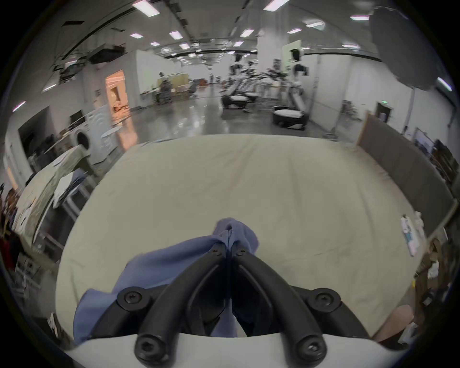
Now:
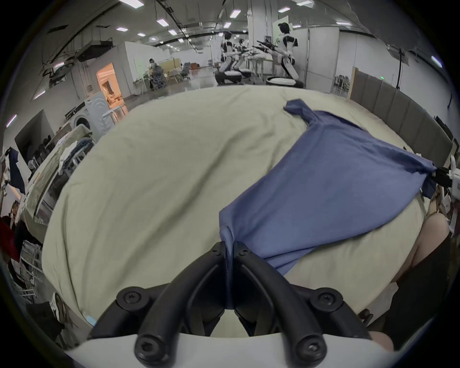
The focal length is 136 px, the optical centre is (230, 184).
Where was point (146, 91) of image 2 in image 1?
[152, 105]
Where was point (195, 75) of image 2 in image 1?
[202, 92]
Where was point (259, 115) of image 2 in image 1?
[265, 226]
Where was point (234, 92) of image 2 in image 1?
[240, 156]
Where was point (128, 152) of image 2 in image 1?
[126, 255]
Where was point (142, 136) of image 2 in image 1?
[137, 232]
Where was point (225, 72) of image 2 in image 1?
[231, 96]
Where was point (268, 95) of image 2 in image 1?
[277, 167]
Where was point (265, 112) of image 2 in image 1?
[272, 216]
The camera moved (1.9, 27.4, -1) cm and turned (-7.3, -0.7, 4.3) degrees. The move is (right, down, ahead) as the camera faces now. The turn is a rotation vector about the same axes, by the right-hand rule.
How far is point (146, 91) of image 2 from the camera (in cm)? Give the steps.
Same point in image 1: (152, 105)
Lens distortion: too large to triangulate
Depth: about 474.3 cm
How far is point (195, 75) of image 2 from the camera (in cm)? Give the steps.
Same point in image 1: (202, 92)
Lens distortion: too large to triangulate
Depth: about 552.4 cm
